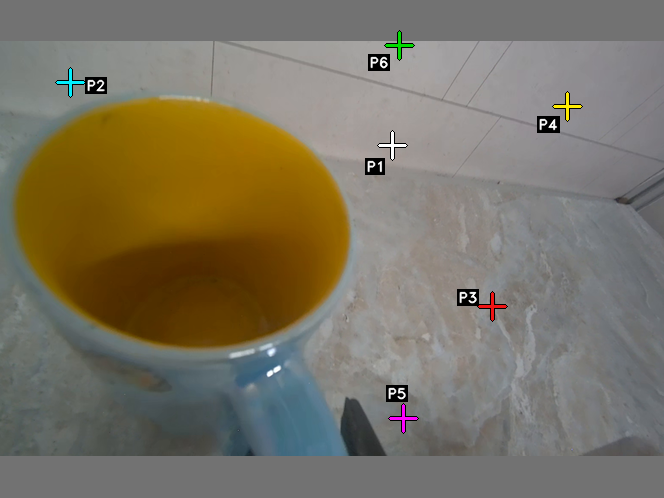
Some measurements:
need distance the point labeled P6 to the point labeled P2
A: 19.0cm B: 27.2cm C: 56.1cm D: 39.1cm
B
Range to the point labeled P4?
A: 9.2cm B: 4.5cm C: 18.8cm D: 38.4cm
D
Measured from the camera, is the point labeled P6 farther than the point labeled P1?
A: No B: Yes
A
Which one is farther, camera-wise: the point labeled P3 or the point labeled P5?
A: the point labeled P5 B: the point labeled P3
B
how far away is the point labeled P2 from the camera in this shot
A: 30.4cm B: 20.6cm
B
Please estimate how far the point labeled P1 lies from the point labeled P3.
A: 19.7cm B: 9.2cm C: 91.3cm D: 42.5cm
A
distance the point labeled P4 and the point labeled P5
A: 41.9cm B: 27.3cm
A
